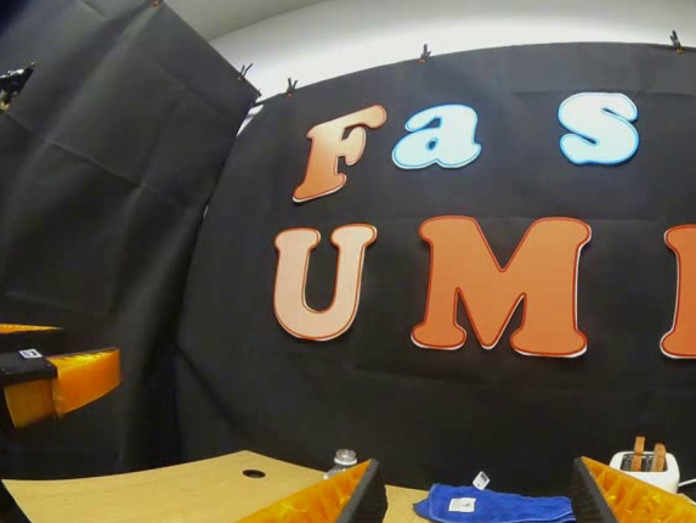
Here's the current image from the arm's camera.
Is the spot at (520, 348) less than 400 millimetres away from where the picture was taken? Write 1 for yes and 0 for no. 0
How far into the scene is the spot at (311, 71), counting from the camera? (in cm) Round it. 132 centimetres
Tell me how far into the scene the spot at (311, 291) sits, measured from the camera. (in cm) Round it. 92 centimetres
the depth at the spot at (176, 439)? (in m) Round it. 1.00 metres
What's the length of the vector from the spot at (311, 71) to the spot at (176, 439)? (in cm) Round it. 147 centimetres
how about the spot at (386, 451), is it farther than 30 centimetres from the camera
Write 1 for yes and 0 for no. 1
